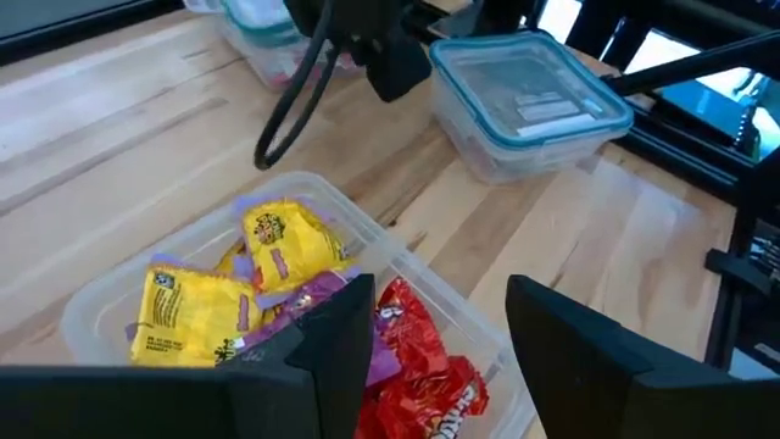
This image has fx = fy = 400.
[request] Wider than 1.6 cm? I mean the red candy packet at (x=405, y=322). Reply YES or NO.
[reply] YES
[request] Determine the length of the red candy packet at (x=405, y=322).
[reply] roughly 6.6 cm
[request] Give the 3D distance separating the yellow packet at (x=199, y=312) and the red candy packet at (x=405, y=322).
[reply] roughly 13.1 cm
